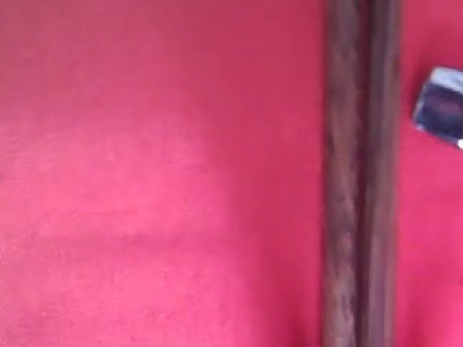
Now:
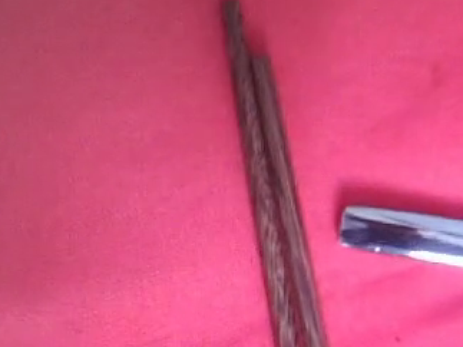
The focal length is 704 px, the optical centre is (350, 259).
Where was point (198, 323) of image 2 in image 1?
[180, 200]
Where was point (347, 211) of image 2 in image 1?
[433, 75]
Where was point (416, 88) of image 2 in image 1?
out of view
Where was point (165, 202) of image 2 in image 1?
[157, 3]
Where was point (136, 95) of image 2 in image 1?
out of view
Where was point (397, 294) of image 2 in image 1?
out of view
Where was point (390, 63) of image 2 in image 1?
out of view
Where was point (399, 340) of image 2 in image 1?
out of view
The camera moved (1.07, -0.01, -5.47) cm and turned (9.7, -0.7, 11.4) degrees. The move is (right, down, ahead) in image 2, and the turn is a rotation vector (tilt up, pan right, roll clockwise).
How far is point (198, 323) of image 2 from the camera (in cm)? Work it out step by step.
In image 1: (180, 200)
Lens distortion: small
Without the rotation = (180, 200) rotated by (-9.7, 0.7, -11.4) degrees = (192, 353)
Disparity in y = 353 − 323 = 30 px
Pixels from centre = 353 − 259 = 94 px
Depth = (focal length × move down − pixels from centre × move ahead) / disparity = (704 × (-0.01) − 94 × (-5.47)) / 30 = (-7.04 − (-514.18)) / 30 = 507.14 / 30 = 16.9 cm
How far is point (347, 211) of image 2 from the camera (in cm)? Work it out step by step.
In image 1: (433, 75)
Lens distortion: small
Without the rotation = (433, 75) rotated by (-9.7, 0.7, -11.4) degrees = (414, 184)
Disparity in x = 414 − 347 = 67 px
Pixels from centre = 414 − 350 = 64 px
Depth = (focal length × move right − pixels from centre × move ahead) / disparity = (704 × 1.07 − 64 × (-5.47)) / 67 = (753.28 − (-350.08)) / 67 = 1103.36 / 67 = 16.5 cm
